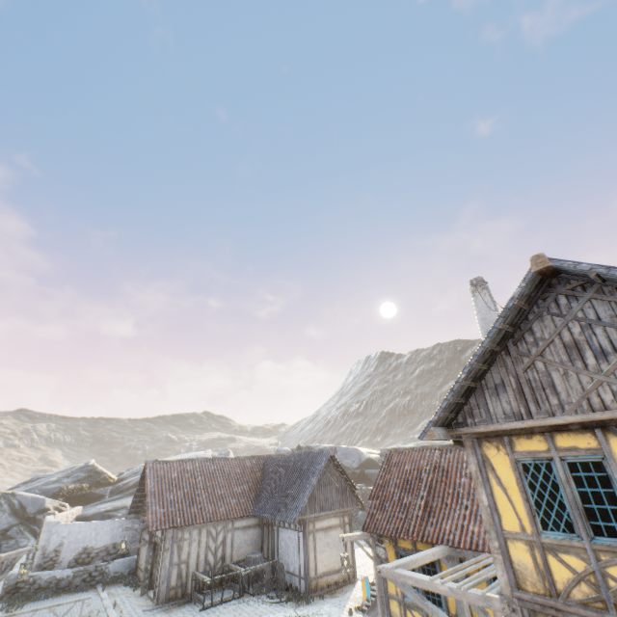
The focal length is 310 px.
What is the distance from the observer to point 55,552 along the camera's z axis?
17156mm

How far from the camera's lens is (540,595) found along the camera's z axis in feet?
18.6

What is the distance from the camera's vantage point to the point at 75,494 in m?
29.5

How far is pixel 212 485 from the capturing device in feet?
59.8

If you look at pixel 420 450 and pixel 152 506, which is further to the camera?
pixel 152 506

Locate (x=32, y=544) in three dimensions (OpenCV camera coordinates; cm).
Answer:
(-1957, 1670, 2186)

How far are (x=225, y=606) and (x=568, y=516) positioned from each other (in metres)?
14.8

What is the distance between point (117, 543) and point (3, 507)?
13.0m

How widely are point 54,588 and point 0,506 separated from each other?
12.5 meters

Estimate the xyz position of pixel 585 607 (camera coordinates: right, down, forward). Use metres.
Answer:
(4.63, 5.00, 5.16)

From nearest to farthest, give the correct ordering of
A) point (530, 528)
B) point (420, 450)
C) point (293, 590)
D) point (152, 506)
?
1. point (530, 528)
2. point (420, 450)
3. point (293, 590)
4. point (152, 506)

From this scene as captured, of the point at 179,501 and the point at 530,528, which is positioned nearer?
the point at 530,528

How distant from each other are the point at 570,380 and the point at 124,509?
32259 millimetres

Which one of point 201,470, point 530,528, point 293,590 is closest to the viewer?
point 530,528

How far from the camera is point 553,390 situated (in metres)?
5.98

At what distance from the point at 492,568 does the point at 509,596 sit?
1.92 meters

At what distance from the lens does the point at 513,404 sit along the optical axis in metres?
6.44

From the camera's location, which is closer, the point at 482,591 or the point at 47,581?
the point at 482,591

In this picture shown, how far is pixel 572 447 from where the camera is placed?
577 centimetres

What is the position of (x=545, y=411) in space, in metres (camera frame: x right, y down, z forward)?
(4.59, 1.99, 5.98)

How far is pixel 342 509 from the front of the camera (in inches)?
650

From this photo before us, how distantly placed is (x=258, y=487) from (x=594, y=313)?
64.1ft

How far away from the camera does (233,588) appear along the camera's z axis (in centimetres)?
1418
